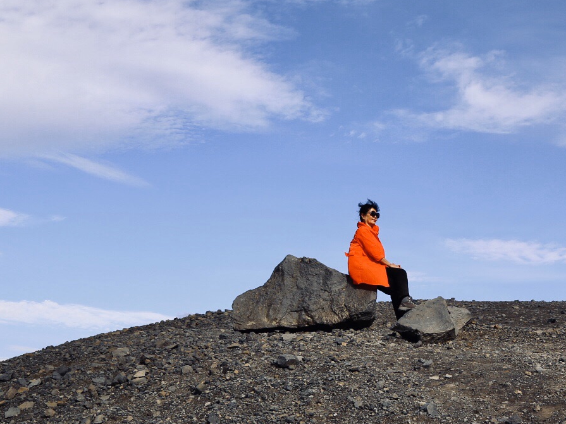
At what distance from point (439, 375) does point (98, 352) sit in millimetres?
6172

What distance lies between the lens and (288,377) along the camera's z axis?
1139 centimetres

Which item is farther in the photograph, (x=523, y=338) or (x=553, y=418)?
(x=523, y=338)

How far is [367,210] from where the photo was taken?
571 inches

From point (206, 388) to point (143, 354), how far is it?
6.47 ft

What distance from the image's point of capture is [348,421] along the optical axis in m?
9.99

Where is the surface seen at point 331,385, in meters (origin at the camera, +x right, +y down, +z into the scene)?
(0.74, 2.59, 10.93)

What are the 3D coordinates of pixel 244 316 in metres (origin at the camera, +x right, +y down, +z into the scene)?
(-0.71, 2.04, 14.49)

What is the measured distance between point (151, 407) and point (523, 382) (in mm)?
5507

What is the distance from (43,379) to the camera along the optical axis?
12964 millimetres

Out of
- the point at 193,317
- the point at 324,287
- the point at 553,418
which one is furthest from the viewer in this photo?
the point at 193,317

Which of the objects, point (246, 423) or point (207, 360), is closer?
point (246, 423)

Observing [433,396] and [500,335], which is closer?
[433,396]

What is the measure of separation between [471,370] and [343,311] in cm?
347

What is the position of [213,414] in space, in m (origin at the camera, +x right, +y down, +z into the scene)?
(-0.96, 2.88, 10.66)

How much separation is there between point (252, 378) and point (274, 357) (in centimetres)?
78

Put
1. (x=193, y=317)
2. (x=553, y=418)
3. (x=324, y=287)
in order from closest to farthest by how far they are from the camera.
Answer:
(x=553, y=418) < (x=324, y=287) < (x=193, y=317)

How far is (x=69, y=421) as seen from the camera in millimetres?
11339

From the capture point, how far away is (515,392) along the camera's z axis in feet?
33.7

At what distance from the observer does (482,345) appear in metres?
12.9

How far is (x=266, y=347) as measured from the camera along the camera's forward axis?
12.8 meters

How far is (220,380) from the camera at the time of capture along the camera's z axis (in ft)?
38.3

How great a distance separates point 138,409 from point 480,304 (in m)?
9.05
